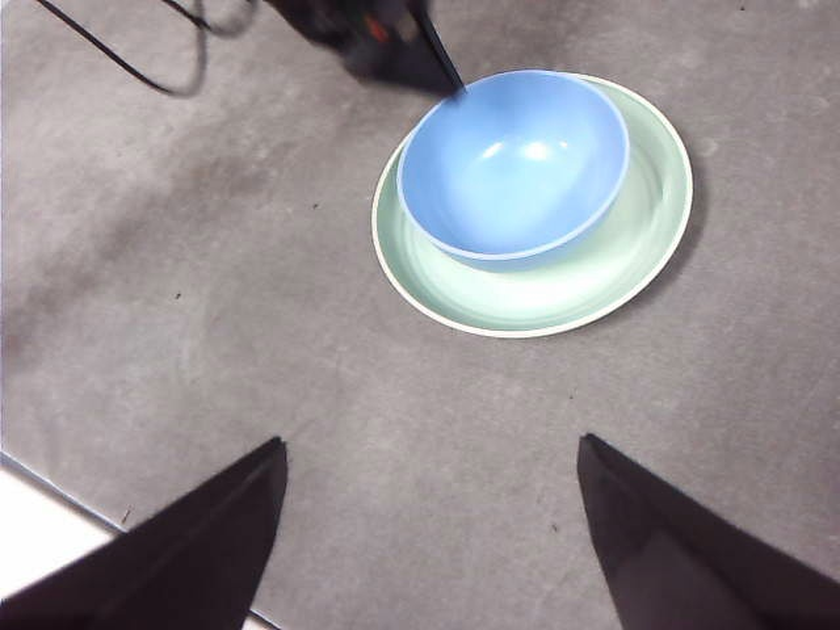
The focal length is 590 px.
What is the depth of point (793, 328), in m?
0.32
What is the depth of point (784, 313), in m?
0.33
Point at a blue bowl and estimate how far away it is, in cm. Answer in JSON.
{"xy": [515, 164], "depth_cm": 41.7}
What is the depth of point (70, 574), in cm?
7.5
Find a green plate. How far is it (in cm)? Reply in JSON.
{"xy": [561, 295], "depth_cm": 36.7}
